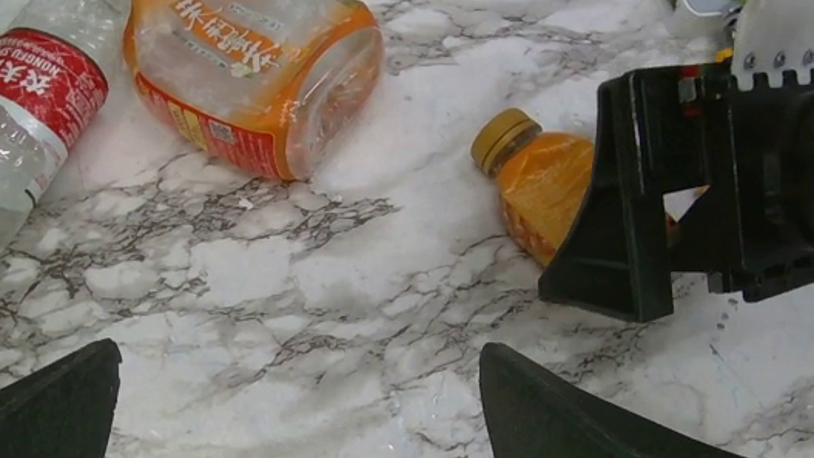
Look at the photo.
Measuring x from the photo's centre, increasing to the right, is the orange bottle @ (541,168)'s horizontal error positive or negative?
Answer:
positive
Fill the blank with right or left so the sentence is incorrect for the camera view: 'The gripper is not to the ___ of the gold cap @ (507,127).'
Answer:
left
